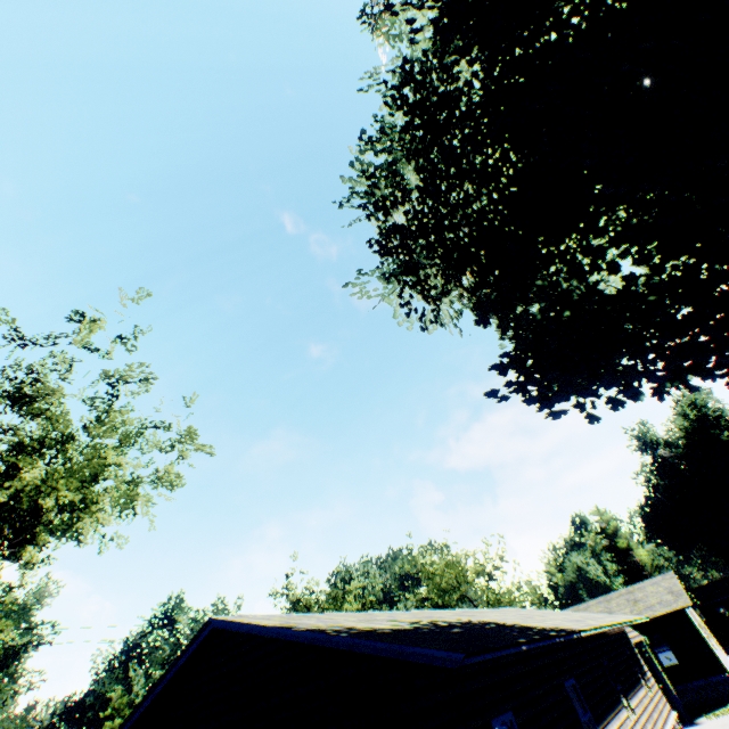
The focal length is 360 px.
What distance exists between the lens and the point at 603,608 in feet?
92.1

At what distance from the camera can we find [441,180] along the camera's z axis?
12.4 m

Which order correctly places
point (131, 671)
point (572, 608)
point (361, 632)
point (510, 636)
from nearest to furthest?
1. point (361, 632)
2. point (510, 636)
3. point (572, 608)
4. point (131, 671)

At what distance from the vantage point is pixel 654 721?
14133 millimetres

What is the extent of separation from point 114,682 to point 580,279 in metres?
87.5

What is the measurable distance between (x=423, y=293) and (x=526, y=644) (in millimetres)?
12311

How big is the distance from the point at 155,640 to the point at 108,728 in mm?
20979

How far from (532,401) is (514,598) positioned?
80997 mm

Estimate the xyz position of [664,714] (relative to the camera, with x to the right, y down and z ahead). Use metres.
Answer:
(12.94, 15.10, 15.71)

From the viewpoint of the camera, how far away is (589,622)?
12.5 meters

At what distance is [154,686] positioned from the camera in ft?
30.3

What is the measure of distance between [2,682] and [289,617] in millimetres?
76748

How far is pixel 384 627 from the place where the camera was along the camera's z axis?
8.31 m

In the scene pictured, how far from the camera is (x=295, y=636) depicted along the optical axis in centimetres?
733

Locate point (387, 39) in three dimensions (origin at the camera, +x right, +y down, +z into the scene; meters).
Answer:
(1.09, -15.15, 16.98)

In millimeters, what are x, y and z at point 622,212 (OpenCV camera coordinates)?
(10236, -6033, 14461)

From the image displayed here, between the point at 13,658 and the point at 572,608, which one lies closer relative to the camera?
the point at 572,608

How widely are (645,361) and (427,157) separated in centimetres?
875

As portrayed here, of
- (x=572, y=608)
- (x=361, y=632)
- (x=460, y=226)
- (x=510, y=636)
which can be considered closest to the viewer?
(x=361, y=632)

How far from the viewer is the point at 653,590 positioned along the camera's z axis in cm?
2688

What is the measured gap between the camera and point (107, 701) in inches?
2383

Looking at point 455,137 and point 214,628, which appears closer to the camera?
point 214,628

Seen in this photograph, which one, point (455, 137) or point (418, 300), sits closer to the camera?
point (455, 137)
